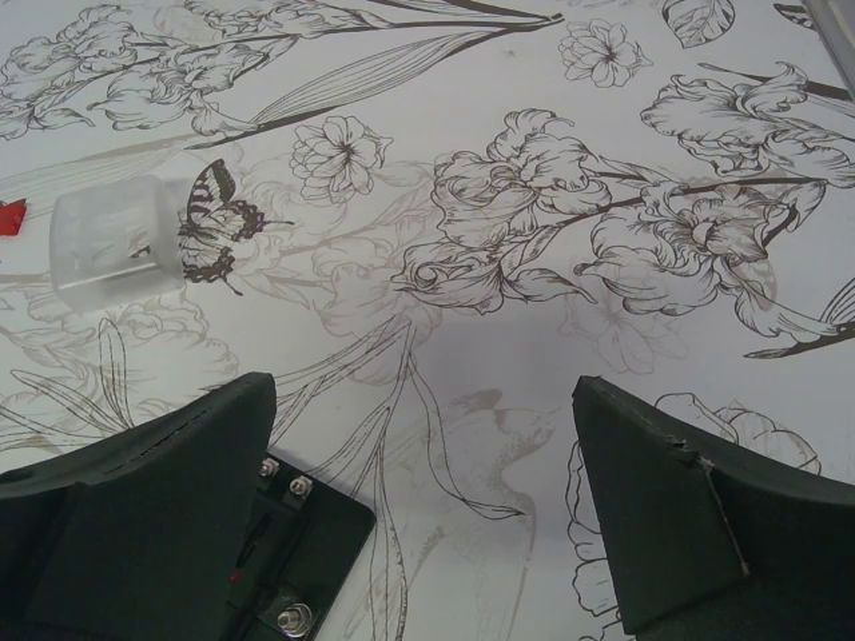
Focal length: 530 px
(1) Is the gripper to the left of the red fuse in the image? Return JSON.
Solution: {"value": false}
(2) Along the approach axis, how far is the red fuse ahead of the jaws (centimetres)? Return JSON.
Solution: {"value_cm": 13.2}
